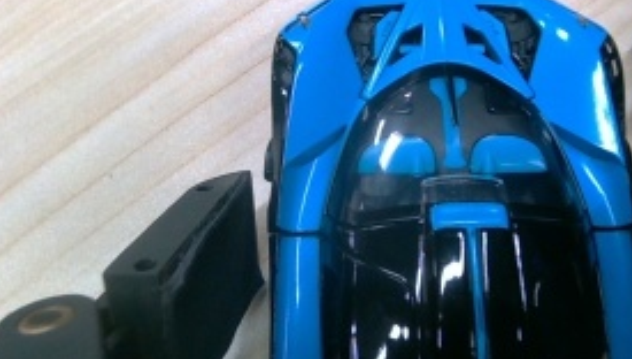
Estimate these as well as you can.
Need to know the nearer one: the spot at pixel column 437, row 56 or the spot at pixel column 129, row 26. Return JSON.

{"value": "spot at pixel column 437, row 56"}

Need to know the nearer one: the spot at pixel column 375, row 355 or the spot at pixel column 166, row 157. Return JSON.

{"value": "spot at pixel column 375, row 355"}

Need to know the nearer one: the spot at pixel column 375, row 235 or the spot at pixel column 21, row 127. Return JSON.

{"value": "spot at pixel column 375, row 235"}

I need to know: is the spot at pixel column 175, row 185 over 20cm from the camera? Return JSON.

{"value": false}

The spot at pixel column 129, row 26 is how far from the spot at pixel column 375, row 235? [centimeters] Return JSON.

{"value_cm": 9.2}

